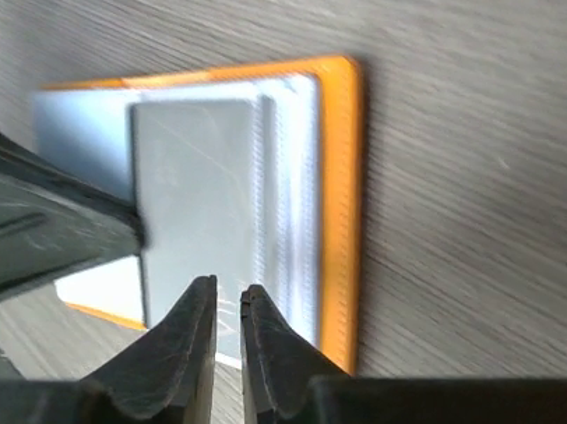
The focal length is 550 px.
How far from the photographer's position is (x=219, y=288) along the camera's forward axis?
18.2cm

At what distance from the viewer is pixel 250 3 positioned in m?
0.174

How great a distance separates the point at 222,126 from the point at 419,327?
83 mm

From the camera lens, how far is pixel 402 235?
0.154m

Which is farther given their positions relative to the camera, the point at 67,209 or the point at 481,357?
the point at 67,209

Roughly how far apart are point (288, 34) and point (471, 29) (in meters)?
0.055

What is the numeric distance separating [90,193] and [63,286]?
7.2 cm

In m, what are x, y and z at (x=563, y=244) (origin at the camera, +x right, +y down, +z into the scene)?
(0.063, 0.008, 0.129)

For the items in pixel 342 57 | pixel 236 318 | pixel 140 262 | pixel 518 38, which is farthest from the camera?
pixel 140 262

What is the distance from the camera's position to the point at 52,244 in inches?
7.56

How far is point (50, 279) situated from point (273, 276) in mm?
85

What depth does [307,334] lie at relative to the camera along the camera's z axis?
164mm

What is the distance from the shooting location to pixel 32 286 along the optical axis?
0.630ft

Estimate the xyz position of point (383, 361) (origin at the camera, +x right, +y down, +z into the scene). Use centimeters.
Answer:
(2.9, 4.4, 16.3)

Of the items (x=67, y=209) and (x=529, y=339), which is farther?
(x=67, y=209)

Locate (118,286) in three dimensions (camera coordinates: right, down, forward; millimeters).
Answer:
(-67, 30, 217)

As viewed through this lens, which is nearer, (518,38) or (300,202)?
(518,38)

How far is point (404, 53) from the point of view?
0.146m

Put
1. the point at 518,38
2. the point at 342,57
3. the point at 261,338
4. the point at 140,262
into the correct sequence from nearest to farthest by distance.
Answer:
the point at 261,338, the point at 518,38, the point at 342,57, the point at 140,262

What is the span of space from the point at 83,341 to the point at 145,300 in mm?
85

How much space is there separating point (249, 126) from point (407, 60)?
0.048 m

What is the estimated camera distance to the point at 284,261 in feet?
0.542

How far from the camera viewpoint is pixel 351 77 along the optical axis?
149 mm
